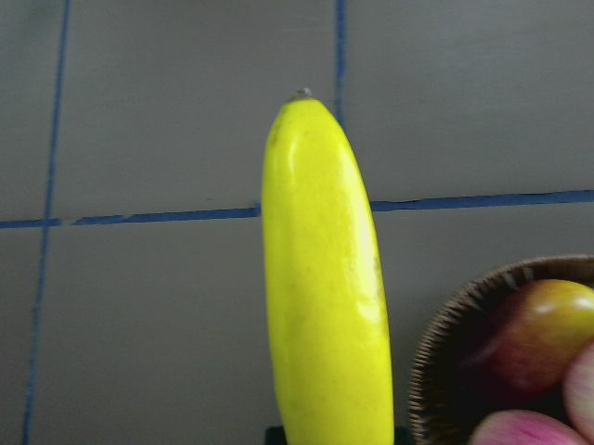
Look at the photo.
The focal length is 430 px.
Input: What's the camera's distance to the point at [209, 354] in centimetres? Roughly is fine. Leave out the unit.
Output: 45
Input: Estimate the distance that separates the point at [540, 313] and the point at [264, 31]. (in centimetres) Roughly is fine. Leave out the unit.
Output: 40
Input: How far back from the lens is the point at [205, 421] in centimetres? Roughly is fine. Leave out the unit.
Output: 44
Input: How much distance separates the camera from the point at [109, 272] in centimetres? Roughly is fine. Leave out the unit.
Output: 51
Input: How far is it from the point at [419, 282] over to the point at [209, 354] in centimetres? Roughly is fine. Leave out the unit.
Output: 23
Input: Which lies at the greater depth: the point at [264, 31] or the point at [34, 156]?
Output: point at [34, 156]
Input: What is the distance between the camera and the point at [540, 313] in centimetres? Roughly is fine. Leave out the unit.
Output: 30
